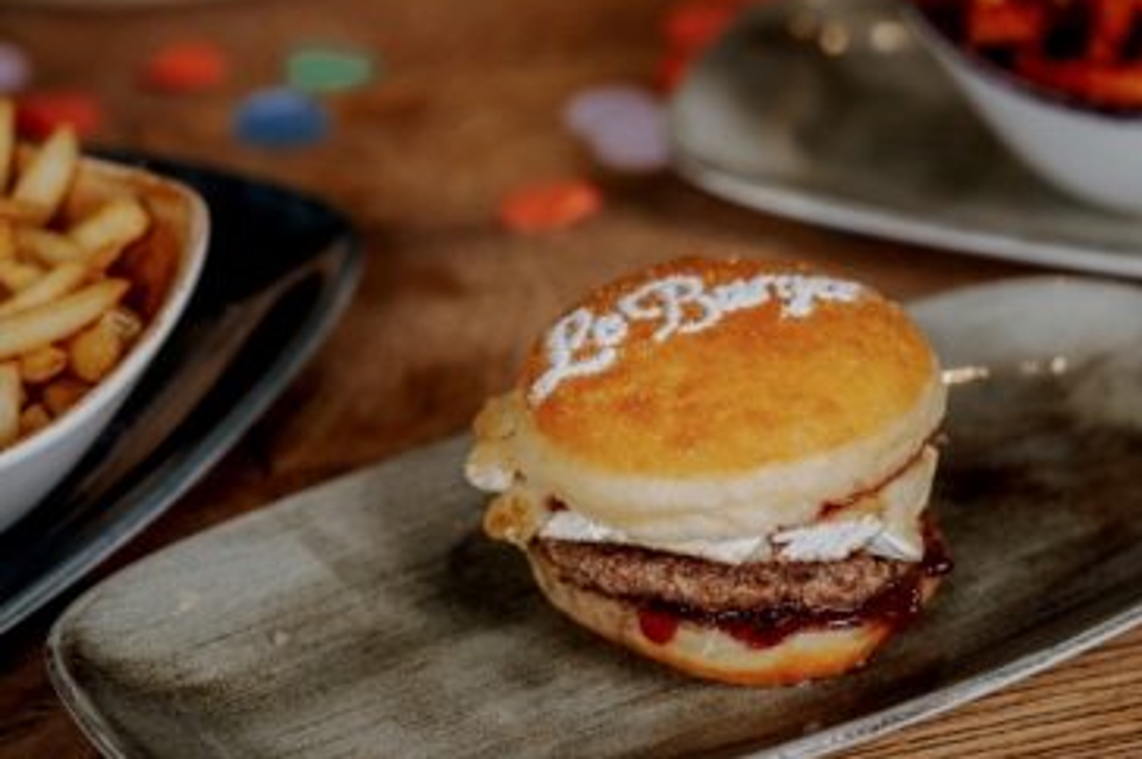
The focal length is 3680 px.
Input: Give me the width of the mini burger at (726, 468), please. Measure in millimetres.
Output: 87 millimetres
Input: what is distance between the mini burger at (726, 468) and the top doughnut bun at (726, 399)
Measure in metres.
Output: 0.017 metres
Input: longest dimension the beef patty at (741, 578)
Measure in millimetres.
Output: 74 millimetres
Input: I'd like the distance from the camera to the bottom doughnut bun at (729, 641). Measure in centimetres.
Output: 70.3 centimetres
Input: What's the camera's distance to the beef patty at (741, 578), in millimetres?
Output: 697 millimetres
